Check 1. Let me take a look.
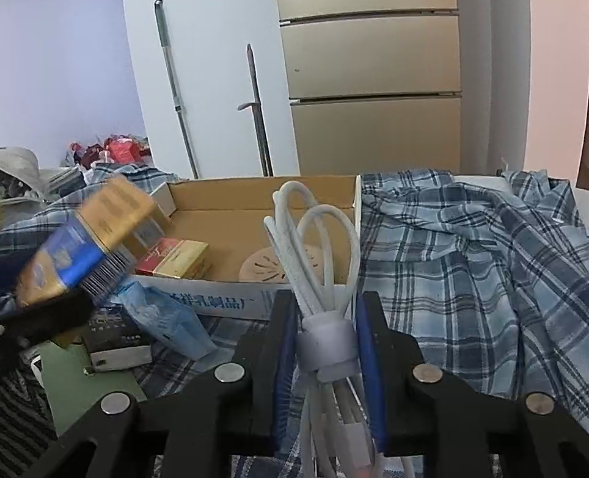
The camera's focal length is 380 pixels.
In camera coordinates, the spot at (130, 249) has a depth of 6.5 inches.
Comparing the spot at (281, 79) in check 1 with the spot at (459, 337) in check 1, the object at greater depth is the spot at (281, 79) in check 1.
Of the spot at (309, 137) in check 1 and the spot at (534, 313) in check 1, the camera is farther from the spot at (309, 137) in check 1.
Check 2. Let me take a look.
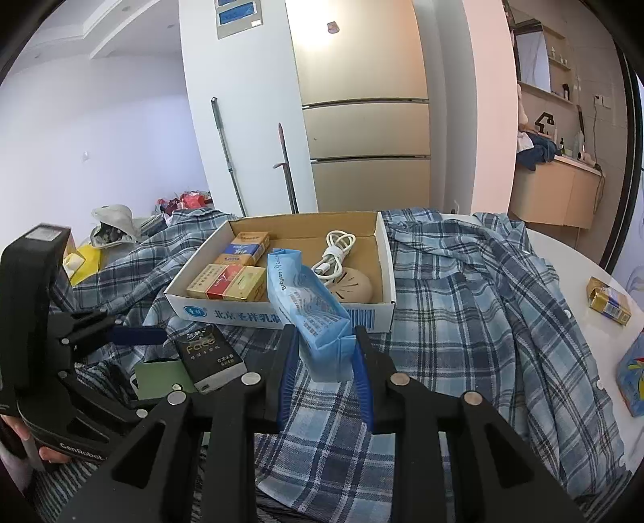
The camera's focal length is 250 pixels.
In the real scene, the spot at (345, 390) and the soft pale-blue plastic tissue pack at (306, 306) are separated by 4.1 inches, point to point.
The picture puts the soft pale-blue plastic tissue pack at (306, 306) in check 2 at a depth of 4.6 inches.
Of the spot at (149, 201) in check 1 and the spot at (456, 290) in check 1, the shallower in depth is the spot at (149, 201) in check 1.
